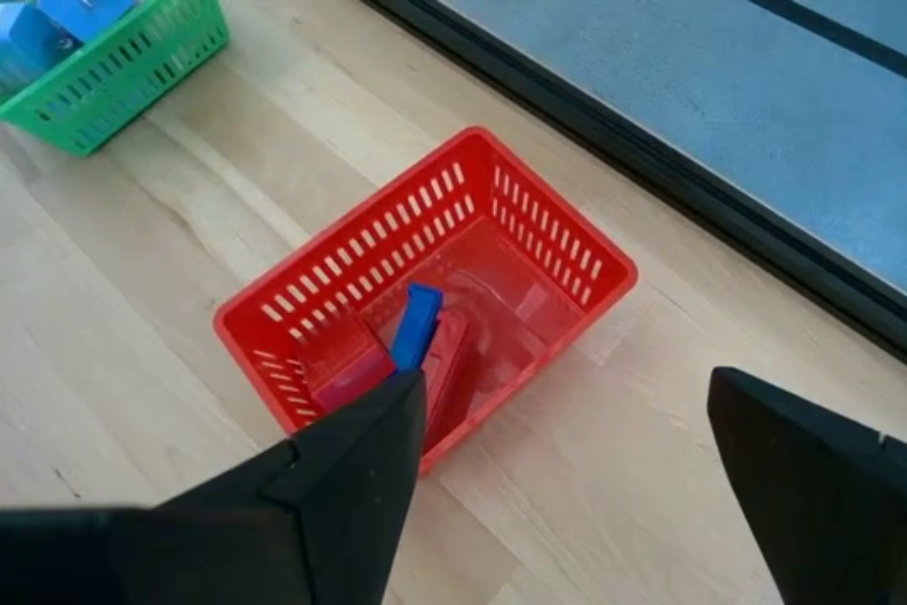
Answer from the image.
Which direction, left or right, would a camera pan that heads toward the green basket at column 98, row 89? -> left
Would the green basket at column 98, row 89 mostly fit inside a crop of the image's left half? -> yes
